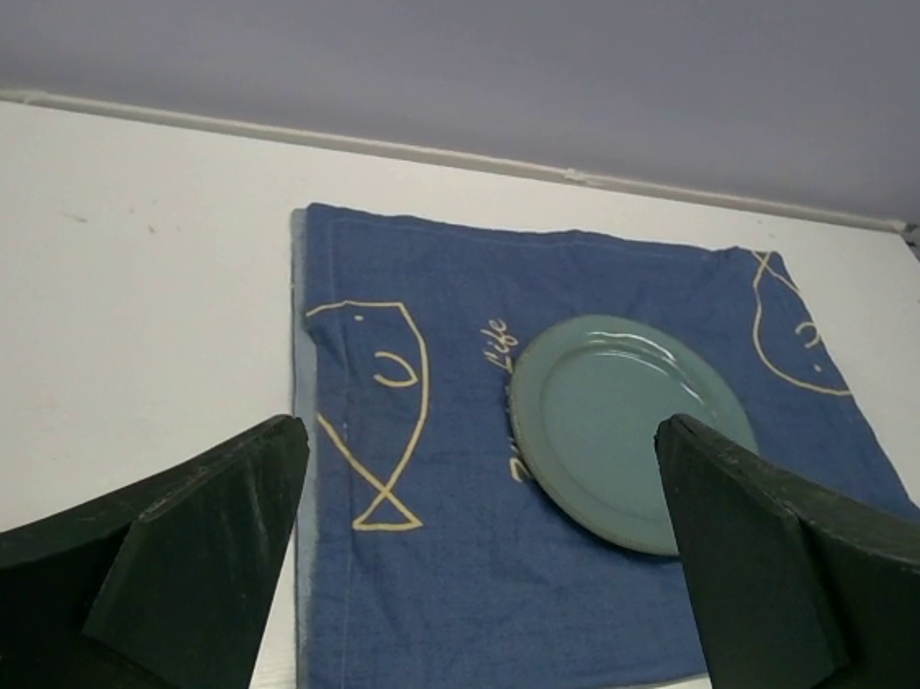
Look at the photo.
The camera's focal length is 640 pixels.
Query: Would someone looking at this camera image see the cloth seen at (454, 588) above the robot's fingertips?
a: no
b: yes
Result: a: no
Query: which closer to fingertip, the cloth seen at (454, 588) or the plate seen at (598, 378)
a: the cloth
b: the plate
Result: a: the cloth
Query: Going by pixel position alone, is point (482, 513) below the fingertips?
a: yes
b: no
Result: a: yes
